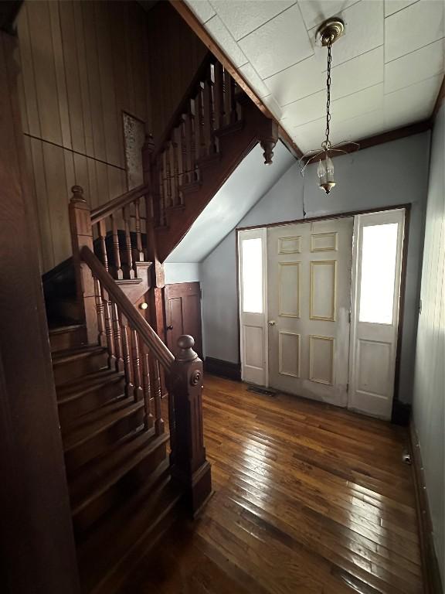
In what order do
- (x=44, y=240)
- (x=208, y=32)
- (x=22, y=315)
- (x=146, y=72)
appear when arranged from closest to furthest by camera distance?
(x=22, y=315)
(x=208, y=32)
(x=44, y=240)
(x=146, y=72)

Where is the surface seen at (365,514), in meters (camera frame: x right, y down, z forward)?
(0.94, 1.42, 1.56)

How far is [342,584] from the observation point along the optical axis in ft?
4.00

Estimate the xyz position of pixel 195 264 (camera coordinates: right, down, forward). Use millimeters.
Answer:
(-406, -475, 3533)

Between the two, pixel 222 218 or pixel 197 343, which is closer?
pixel 222 218

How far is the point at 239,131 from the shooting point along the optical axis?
6.47ft

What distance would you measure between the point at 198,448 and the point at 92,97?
3898 mm

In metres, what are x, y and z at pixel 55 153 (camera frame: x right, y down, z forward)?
(-1.83, -1.57, 2.62)

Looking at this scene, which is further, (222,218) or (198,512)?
(222,218)

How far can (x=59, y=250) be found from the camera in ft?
8.95

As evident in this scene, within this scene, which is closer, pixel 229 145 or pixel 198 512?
pixel 198 512

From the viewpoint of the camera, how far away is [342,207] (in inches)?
97.8

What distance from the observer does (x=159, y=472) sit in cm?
163

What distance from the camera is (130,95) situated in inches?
130

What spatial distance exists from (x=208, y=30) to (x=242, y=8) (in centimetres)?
18

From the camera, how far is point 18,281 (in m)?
0.62

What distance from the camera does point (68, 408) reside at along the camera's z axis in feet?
5.09

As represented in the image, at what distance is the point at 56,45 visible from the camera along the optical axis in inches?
99.9

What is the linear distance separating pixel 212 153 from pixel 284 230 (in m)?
1.21

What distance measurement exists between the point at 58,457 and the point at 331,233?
2.76 metres

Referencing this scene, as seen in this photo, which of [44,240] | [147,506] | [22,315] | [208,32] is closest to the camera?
[22,315]

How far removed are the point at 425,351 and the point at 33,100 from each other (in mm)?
4211

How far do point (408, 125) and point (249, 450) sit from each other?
3137 millimetres
